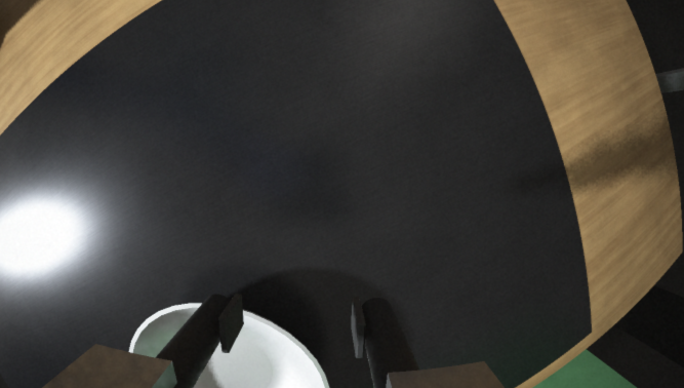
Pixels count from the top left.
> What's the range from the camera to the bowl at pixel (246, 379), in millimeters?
Estimated at 215 mm.
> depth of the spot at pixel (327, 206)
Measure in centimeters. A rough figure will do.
Roughly 21 cm from the viewpoint.
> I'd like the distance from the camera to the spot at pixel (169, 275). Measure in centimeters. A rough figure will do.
Estimated at 21 cm.
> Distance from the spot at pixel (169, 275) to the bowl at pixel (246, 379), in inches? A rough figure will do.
4 in
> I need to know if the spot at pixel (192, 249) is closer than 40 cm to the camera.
yes
